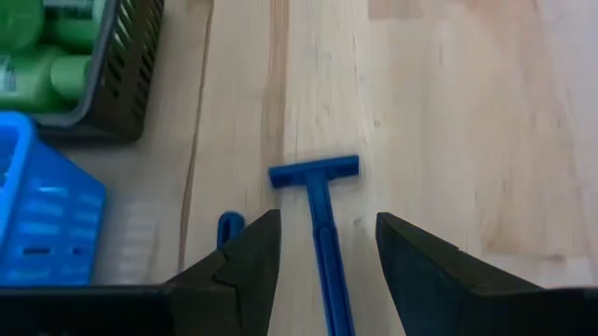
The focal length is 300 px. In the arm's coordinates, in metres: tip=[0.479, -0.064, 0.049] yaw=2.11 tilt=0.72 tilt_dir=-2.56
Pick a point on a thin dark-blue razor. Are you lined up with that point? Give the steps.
Thin dark-blue razor: at (322, 234)
Where the gripper would land if lowered vertically: (327, 233)
Offset right in the image: about -0.002 m
Offset up in the image: about -0.001 m
Image right, in the arm's axes = (cos(yaw), sin(yaw)) = (cos(2.11), sin(2.11)) = (-0.513, 0.858)
Image up, in the arm's axes = (-sin(yaw), cos(yaw)) = (-0.858, -0.513)
Move = offset right * image right + offset up * image up = -0.002 * (-0.513, 0.858) + (-0.001) * (-0.858, -0.513) = (0.002, -0.001) m
Goal = tip + move = (0.479, -0.064) + (0.002, -0.001) = (0.481, -0.065) m
Distance to move = sqrt(0.002^2 + (-0.001)^2) = 0.002 m
Lined up (within 0.02 m)? 0.002 < 0.02, so yes
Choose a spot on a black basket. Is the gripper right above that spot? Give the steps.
Black basket: at (132, 65)
Where the gripper would land if lowered vertically: (327, 233)
Offset right in the image: about -0.087 m
Offset up in the image: about 0.072 m
Image right, in the arm's axes = (cos(yaw), sin(yaw)) = (cos(2.11), sin(2.11)) = (-0.513, 0.858)
Image up, in the arm's axes = (-sin(yaw), cos(yaw)) = (-0.858, -0.513)
Move = offset right * image right + offset up * image up = -0.087 * (-0.513, 0.858) + 0.072 * (-0.858, -0.513) = (-0.017, -0.112) m
Goal = tip + move = (0.479, -0.064) + (-0.017, -0.112) = (0.462, -0.176) m
Distance to move = sqrt((-0.017)^2 + (-0.112)^2) = 0.113 m
Lined up (within 0.02 m)? 0.113 >= 0.02, so no
